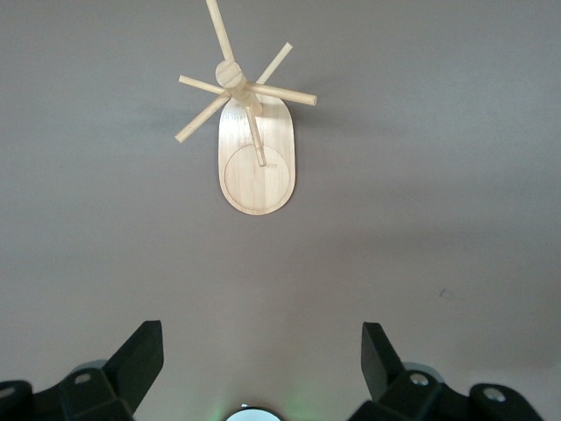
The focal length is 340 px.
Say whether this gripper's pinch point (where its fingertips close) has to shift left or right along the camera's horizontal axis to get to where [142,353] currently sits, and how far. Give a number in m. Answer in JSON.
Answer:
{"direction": "left", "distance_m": 0.043}

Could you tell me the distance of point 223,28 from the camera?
34.1 centimetres

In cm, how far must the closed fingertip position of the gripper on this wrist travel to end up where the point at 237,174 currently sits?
47.5

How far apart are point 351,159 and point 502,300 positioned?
1.352 feet

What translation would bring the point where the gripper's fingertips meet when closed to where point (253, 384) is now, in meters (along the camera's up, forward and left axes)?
(-0.290, 0.536, 0.051)

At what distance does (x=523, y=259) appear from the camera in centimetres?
64.8

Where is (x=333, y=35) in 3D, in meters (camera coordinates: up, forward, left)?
(0.307, 0.580, -0.086)

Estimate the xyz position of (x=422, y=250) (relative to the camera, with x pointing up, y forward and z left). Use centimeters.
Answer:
(-6.9, 64.5, -26.4)

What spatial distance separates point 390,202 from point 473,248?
0.188 m

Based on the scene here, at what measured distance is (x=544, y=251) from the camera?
64.5 centimetres

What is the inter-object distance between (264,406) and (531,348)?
1.834 ft

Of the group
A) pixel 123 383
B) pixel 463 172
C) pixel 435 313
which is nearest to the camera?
pixel 123 383

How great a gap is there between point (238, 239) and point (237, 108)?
0.237 metres

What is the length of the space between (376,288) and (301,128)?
1.106 ft

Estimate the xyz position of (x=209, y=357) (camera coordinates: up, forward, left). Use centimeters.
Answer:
(-29.2, 69.0, 15.1)

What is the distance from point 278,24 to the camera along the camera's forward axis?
1.895 ft

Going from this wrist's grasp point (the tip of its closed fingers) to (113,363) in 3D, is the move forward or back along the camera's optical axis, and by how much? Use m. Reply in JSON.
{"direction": "back", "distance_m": 0.048}

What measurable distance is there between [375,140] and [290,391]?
53.1 cm

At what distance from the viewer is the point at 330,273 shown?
65.4 cm

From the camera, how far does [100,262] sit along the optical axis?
0.654 metres

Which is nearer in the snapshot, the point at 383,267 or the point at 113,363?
the point at 113,363

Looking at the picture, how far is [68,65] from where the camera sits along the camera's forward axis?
1.935 feet

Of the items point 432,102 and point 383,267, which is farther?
point 383,267

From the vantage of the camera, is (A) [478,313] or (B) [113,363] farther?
(A) [478,313]

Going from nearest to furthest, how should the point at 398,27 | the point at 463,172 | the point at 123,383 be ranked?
the point at 123,383 → the point at 398,27 → the point at 463,172

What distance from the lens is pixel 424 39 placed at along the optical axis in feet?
1.902

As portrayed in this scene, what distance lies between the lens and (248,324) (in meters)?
0.675
